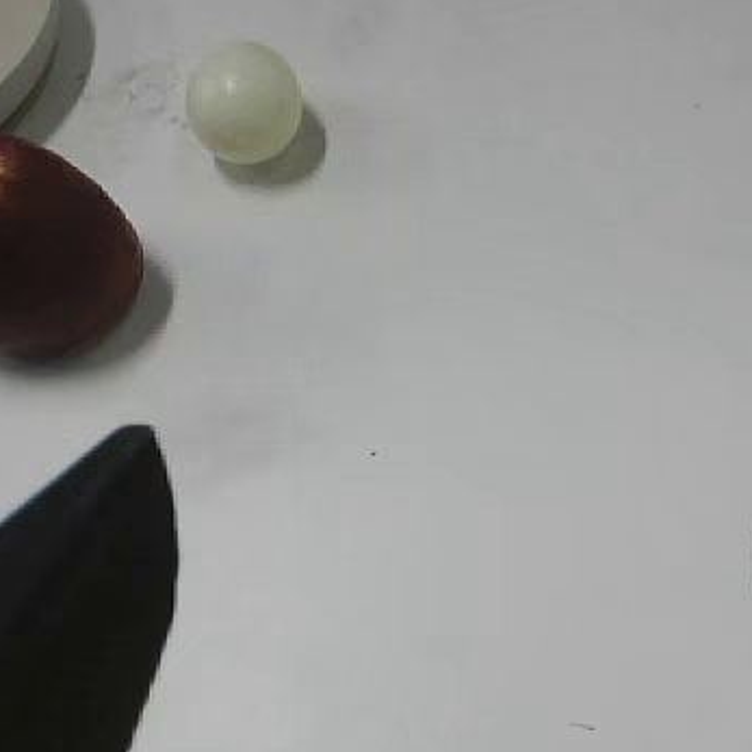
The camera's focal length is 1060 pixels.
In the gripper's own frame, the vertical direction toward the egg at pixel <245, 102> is down.
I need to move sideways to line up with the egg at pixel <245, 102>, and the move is 8.2 cm left.
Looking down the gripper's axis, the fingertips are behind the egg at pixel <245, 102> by 30.5 cm.
